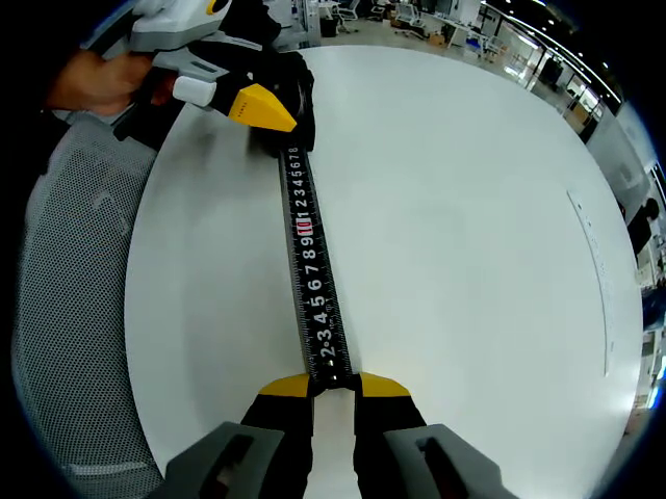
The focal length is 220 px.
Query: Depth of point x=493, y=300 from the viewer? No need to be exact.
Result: 135 mm
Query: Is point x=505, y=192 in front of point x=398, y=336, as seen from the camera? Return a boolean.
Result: False
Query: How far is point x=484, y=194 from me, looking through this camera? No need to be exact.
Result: 161 mm
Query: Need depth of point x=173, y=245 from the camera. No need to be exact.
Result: 154 mm
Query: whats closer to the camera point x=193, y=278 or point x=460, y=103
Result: Point x=193, y=278
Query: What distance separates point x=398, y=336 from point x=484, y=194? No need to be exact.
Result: 148 mm
